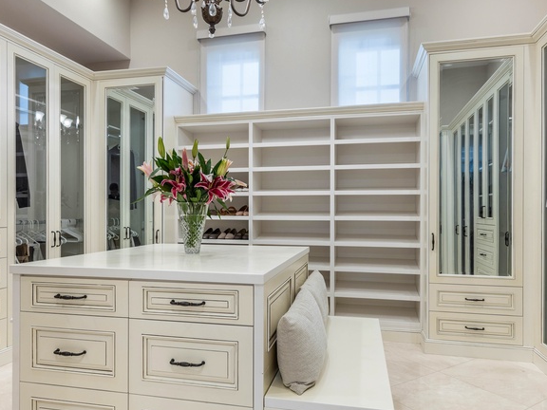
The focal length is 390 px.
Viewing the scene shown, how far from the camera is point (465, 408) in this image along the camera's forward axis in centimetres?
212

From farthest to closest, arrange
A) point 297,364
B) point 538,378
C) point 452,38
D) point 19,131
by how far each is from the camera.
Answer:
point 452,38, point 19,131, point 538,378, point 297,364

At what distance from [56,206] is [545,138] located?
12.7 ft

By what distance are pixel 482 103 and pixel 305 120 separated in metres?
1.45

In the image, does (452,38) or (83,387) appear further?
(452,38)

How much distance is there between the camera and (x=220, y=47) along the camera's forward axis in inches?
163

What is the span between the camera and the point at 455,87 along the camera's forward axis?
119 inches

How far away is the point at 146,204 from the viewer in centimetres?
381

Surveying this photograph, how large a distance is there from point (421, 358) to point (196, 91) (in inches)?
131

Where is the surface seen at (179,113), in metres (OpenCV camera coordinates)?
(-0.94, -0.91, 3.90)

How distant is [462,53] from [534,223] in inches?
54.9

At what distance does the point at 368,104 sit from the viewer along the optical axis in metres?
3.39

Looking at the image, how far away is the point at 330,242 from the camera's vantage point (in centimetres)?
343

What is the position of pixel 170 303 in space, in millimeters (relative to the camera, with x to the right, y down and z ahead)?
(-379, 363, 1424)

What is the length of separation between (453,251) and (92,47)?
396 cm

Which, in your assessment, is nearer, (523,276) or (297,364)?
(297,364)

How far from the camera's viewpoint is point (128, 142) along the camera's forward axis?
3803 millimetres

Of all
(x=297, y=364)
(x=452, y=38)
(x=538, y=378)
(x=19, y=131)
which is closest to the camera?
(x=297, y=364)

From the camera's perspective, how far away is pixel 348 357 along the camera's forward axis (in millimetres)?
1694

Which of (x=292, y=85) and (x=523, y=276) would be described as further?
(x=292, y=85)

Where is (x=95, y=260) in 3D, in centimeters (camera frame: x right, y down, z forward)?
(-78, 25, 171)

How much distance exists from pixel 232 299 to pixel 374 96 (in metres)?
2.98

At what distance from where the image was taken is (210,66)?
4.16 m
